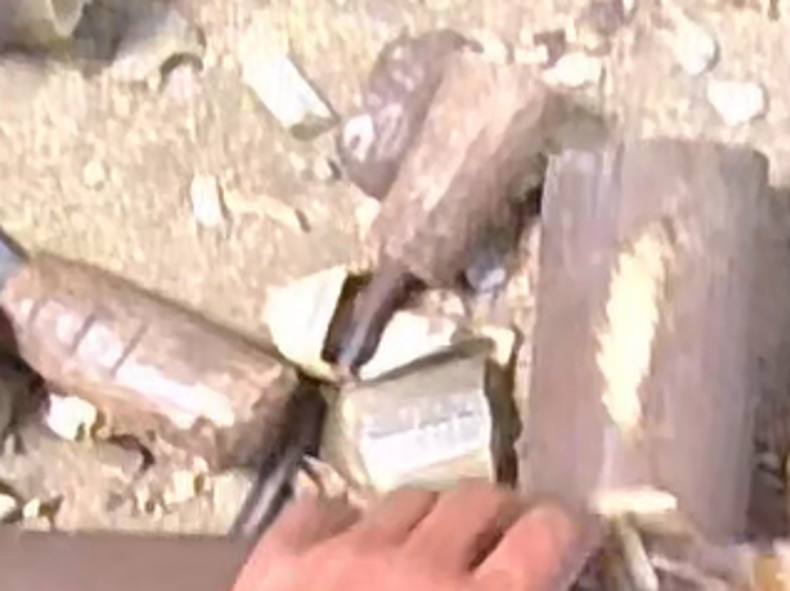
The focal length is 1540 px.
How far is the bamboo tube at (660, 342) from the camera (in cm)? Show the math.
Opposite edges: (680, 139), (652, 527)
True size ~ 13.9 cm
Size in pixels = sqrt((680 - 652)**2 + (527 - 139)**2) = 389 px
Depth = focal length * true size / size in pixels = 1540 * 13.9 / 389 = 55.0 cm
